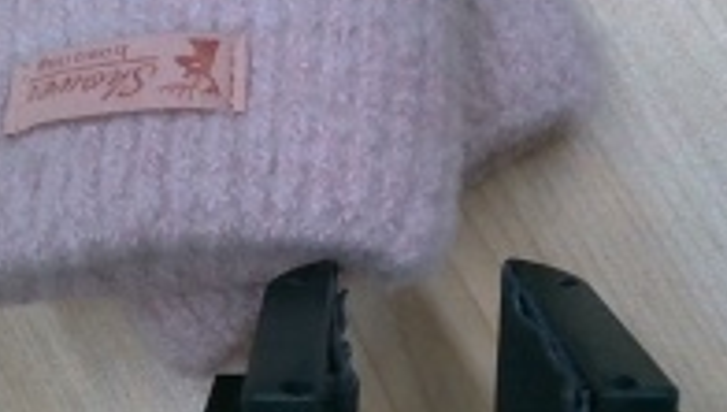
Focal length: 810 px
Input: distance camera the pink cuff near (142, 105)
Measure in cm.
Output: About 10.0 centimeters.
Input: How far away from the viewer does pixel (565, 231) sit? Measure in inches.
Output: About 5.0 inches.
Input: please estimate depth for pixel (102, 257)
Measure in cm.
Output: About 9.8 centimeters.
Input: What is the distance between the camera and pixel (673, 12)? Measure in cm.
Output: About 13.1 centimeters.
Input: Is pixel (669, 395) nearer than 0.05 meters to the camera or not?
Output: No.
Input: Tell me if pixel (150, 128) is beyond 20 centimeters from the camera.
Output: No.
